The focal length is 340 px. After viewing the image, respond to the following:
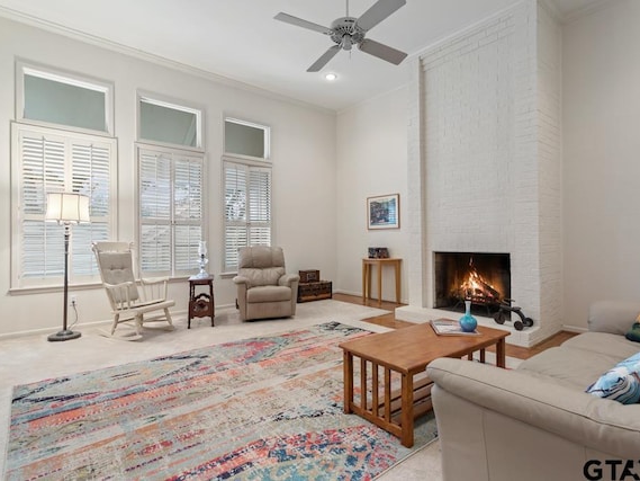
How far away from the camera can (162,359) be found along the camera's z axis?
3.28 m

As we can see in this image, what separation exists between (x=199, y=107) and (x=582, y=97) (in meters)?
5.12

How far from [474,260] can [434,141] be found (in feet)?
5.54

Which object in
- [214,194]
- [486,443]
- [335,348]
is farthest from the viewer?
[214,194]

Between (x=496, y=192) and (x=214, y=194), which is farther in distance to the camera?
(x=214, y=194)

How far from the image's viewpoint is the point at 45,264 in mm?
4277

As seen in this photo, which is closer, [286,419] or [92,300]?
[286,419]

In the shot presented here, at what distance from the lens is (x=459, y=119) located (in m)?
4.28

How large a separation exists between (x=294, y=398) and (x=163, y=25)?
14.5 ft

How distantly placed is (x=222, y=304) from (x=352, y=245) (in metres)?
2.67

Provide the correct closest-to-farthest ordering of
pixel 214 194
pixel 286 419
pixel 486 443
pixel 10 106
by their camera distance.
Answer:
1. pixel 486 443
2. pixel 286 419
3. pixel 10 106
4. pixel 214 194

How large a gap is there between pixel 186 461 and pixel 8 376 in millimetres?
2241

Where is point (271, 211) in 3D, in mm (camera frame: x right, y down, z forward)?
(-857, -523, 6159)

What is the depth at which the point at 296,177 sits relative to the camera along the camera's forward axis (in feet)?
21.3

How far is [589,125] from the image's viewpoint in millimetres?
3699

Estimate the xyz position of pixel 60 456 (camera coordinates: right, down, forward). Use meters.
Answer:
(-1.38, 1.15, 1.88)

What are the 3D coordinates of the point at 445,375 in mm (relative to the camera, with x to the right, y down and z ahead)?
(480, 513, 1277)

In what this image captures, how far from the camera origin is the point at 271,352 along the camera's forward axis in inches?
134

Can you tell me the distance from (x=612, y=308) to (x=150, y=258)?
5211 mm

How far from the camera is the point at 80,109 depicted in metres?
4.60

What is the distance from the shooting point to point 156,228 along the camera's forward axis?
5018 millimetres

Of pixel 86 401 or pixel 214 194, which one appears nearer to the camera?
pixel 86 401

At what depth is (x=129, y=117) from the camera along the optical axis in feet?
15.8
